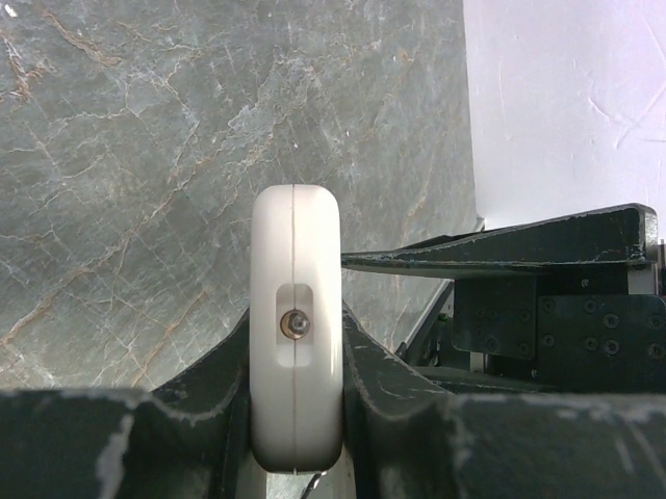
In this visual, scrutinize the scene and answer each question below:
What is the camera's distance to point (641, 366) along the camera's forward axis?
0.168 metres

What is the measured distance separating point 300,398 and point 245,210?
0.176 metres

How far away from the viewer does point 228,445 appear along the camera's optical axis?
0.071m

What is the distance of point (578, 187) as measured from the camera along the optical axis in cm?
68.2

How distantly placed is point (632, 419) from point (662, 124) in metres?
0.724

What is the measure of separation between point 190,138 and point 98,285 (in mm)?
80

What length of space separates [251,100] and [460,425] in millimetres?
236

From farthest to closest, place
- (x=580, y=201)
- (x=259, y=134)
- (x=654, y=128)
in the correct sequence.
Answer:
(x=580, y=201) > (x=654, y=128) > (x=259, y=134)

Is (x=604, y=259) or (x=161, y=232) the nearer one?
(x=604, y=259)

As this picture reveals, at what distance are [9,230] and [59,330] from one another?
0.131 feet

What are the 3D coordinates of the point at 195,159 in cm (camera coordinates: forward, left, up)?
(21.1, 6.6, 4.3)

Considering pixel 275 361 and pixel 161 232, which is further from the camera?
pixel 161 232

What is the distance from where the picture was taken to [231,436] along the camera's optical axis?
0.073m

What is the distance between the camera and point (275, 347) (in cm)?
7.9

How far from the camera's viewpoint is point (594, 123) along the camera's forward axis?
2.100 feet

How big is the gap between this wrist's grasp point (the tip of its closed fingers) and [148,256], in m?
0.082

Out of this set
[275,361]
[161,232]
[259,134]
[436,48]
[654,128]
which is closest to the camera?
[275,361]

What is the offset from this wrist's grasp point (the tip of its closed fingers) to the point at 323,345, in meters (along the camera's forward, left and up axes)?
(-0.070, -0.009, 0.002)

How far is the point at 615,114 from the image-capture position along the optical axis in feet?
2.054

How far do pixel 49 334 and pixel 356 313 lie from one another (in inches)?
9.69

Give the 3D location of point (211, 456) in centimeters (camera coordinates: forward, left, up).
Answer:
(5.9, 1.6, -2.8)

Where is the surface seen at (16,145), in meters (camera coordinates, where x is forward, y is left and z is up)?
(0.142, 0.105, 0.035)

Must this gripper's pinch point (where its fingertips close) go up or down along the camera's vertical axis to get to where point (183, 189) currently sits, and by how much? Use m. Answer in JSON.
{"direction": "up", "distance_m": 0.047}

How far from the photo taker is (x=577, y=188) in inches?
26.88

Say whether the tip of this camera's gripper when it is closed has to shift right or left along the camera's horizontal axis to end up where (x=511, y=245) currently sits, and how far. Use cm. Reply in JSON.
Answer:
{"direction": "right", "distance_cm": 8.4}

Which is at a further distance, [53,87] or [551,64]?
[551,64]

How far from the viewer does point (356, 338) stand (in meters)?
0.106
